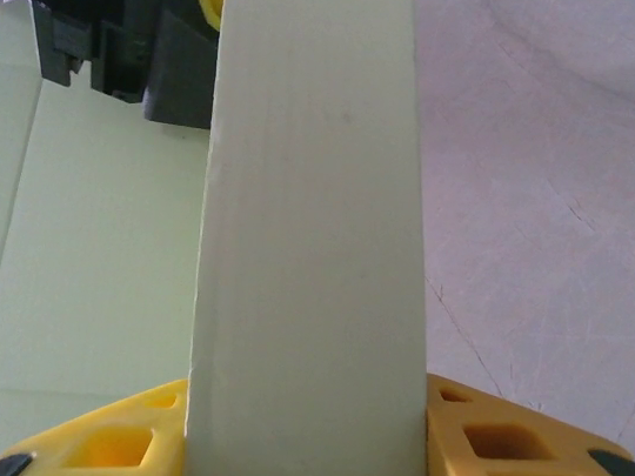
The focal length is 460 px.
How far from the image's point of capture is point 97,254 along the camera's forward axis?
0.597 ft

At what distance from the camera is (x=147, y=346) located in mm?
172

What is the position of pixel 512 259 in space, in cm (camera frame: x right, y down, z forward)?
(9.7, 1.0, 23.3)

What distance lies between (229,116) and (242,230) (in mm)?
22

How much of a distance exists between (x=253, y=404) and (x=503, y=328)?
0.181 m

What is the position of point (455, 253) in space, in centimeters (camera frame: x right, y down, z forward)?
(7.1, 0.8, 24.1)

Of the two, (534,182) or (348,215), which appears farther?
(534,182)

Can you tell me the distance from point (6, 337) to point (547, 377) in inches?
8.89

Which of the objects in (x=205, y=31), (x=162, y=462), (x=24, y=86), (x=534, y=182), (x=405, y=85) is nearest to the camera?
(x=162, y=462)

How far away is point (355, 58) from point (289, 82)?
0.013 m

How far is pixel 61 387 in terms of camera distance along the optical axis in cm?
16.7

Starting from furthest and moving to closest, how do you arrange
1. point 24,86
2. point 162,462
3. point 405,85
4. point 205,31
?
point 24,86, point 205,31, point 405,85, point 162,462

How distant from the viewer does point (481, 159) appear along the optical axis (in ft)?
0.851

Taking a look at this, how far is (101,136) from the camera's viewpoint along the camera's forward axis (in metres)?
0.196

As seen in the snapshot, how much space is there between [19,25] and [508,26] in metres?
0.275

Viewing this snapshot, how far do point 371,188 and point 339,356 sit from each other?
0.093ft

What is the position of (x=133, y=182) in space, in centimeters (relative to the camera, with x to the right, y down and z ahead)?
(-7.7, -2.3, 19.0)

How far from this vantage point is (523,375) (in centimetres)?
21.1

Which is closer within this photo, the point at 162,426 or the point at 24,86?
the point at 162,426

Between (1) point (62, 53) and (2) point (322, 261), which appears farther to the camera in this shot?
(1) point (62, 53)

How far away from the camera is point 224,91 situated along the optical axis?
0.083 m

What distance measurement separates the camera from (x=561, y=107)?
261 millimetres

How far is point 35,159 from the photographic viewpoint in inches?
7.59
